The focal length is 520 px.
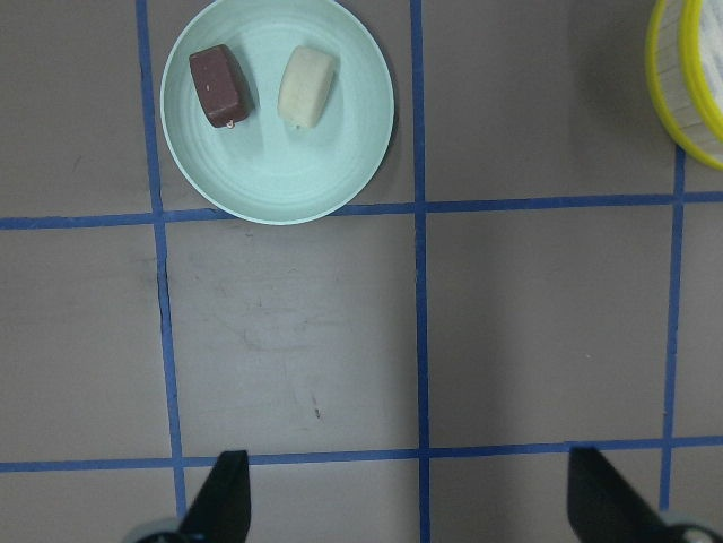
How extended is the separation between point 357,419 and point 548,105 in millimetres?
343

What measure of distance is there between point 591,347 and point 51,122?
0.542 metres

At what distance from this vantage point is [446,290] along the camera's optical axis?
0.493 metres

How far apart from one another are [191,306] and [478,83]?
1.096 feet

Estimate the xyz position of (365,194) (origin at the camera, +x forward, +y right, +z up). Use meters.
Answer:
(0.481, -0.001, 0.070)

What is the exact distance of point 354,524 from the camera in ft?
1.710

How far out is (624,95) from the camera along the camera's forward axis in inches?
18.61

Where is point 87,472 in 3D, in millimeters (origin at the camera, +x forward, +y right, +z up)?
(511, -274, -198)

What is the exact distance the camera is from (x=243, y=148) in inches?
18.55

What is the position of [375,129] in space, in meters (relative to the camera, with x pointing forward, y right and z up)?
(0.461, 0.008, 0.124)

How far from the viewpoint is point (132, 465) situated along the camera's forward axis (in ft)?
1.677

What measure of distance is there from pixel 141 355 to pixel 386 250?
0.832ft

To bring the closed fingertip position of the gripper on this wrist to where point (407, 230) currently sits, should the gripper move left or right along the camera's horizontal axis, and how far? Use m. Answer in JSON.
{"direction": "right", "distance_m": 0.026}

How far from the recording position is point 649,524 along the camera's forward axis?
0.110 m

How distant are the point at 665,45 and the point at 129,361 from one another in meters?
0.553

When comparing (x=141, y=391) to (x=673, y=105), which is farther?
(x=141, y=391)

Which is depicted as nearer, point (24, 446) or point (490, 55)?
point (490, 55)

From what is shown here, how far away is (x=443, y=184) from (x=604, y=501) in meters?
0.382

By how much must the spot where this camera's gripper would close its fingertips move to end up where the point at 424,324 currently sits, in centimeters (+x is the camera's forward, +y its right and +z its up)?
(33.7, 4.3, 0.8)

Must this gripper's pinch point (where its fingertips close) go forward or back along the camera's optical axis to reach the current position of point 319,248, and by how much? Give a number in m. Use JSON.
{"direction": "forward", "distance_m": 0.326}

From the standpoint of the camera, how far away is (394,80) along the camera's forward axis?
46.9 cm

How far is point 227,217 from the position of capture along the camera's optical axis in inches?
18.96

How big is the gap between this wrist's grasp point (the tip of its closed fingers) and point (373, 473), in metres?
0.382

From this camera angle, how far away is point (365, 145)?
1.527ft
